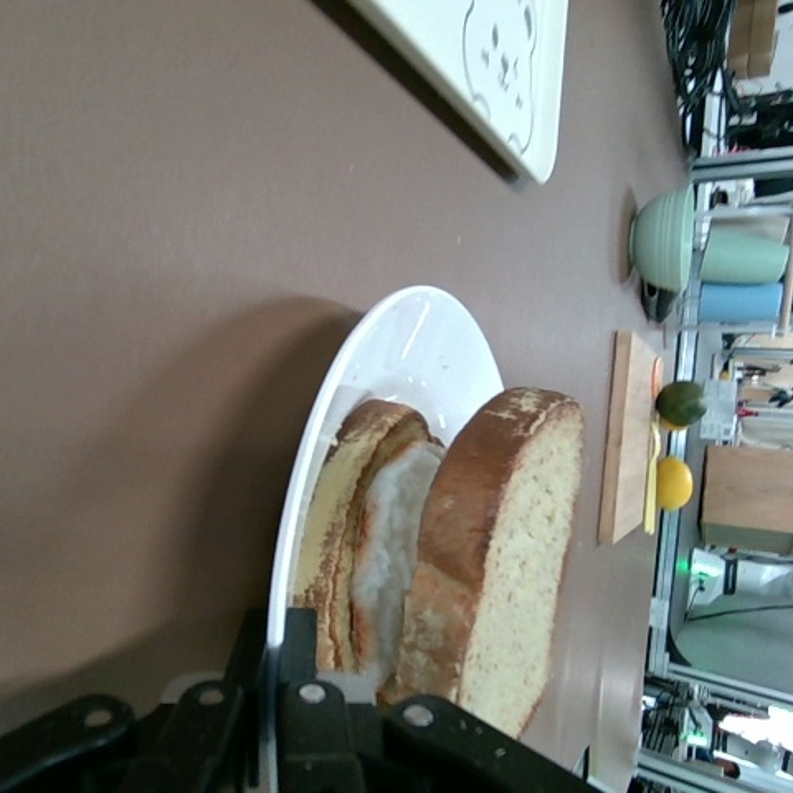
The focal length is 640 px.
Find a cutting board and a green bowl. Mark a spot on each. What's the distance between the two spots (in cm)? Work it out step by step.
Cutting board: at (630, 430), depth ~ 73.8 cm
Green bowl: at (663, 227), depth ~ 71.7 cm
Offset across the image ~ 23.2 cm
Depth offset = 73.8 - 71.7 = 2.1 cm
Total distance = sqrt(offset across the image**2 + depth offset**2) = sqrt(23.2**2 + 2.1**2) = 23.3 cm
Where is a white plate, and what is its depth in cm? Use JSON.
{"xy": [420, 354], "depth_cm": 21.8}
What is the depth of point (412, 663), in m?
0.157
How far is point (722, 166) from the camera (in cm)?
122.2
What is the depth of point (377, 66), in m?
0.241
